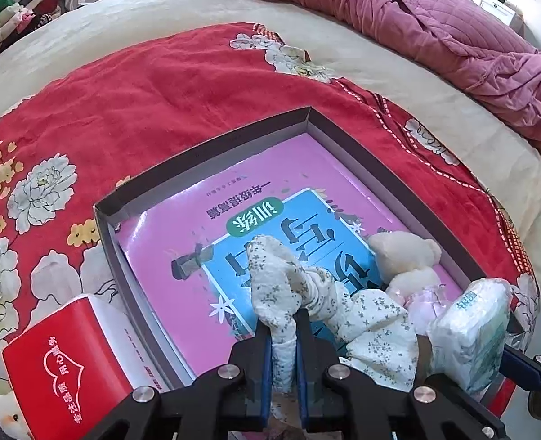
Judging by depth only, is the shallow grey cardboard box at (216, 143) nearer to the viewer than the cream teddy bear at (407, 255)? Answer yes or no.
no
Can you tell how far the red carton at (63, 368) is from the camera, in cm? No need to be exact.
8cm
Of the spot at pixel (300, 334) and the red flowered blanket at (108, 102), is the latter farther from the camera? Answer yes or no.
yes
From this vantage point, how far off is the spot at pixel (235, 106), in cm? No need to be exact.
31cm
Under 70cm from the camera, the spot at pixel (481, 152)? Answer yes or no.
yes
